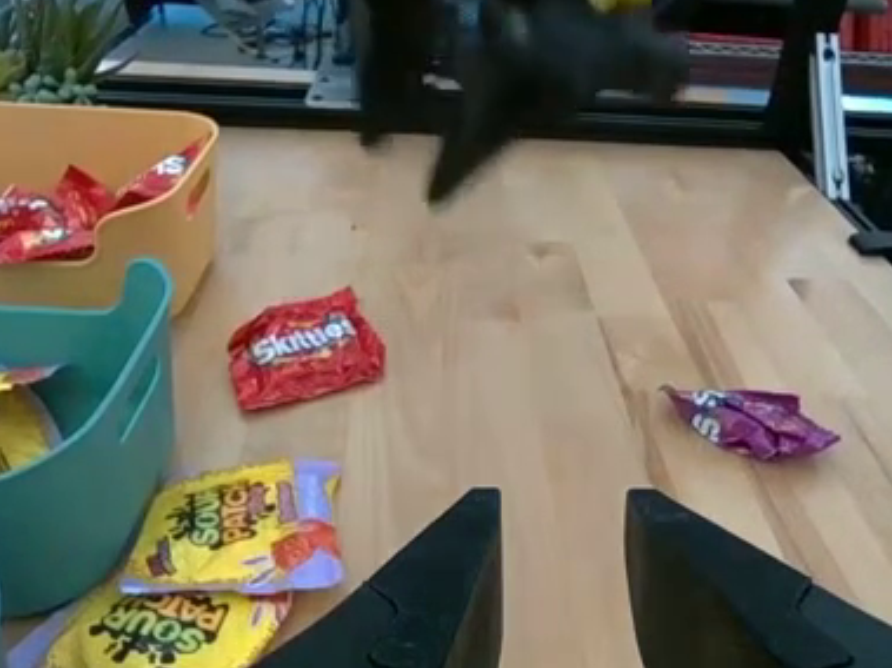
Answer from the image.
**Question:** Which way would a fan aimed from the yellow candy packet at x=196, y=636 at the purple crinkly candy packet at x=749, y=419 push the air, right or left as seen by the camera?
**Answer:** right

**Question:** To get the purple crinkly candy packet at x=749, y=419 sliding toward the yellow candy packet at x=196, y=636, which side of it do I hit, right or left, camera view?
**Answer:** right

